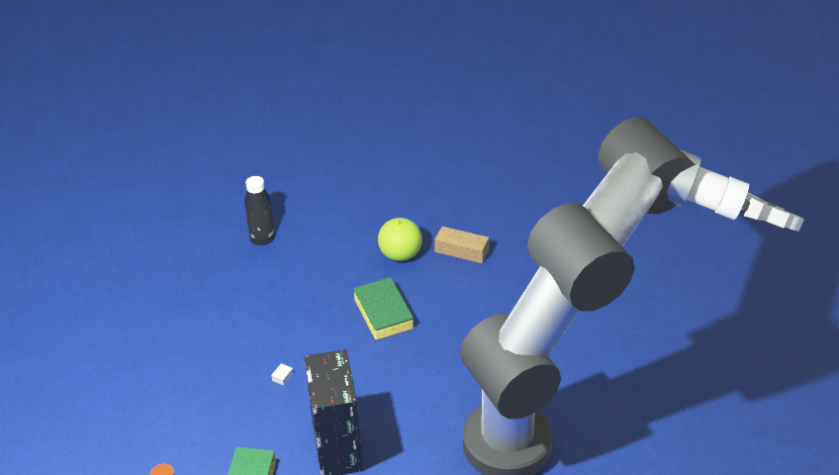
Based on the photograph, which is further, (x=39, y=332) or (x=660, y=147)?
(x=39, y=332)

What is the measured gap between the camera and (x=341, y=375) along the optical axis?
1.920m

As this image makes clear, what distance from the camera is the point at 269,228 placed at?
7.703 feet

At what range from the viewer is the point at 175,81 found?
2739 millimetres

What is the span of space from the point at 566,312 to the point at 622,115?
894mm

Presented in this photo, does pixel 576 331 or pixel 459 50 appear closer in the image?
pixel 576 331

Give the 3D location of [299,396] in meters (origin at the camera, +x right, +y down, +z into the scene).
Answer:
(-0.189, 0.250, 2.103)

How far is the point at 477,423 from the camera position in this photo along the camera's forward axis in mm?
2010

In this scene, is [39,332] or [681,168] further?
[39,332]

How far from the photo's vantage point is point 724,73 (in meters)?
2.715

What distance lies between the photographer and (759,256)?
2314mm

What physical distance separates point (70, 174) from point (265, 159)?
0.368 meters

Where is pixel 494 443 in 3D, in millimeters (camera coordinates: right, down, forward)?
(110, 303, 1964)

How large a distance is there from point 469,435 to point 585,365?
0.256 meters

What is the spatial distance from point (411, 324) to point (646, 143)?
0.501 metres

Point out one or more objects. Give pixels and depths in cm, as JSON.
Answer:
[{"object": "box", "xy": [461, 244], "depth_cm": 230.8}]

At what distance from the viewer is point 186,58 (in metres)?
2.799

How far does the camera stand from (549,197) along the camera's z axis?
2443 mm
